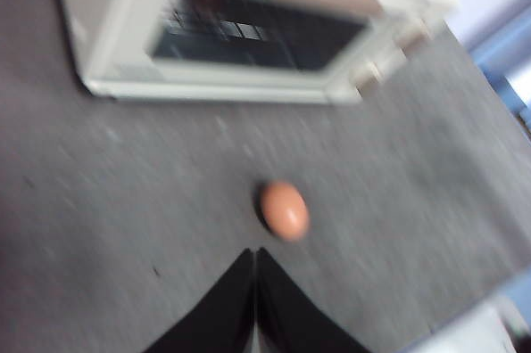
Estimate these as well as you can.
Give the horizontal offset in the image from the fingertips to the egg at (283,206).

Best guess: 1.0 inches to the right.

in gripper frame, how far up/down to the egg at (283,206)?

The gripper should go 4.2 inches down.

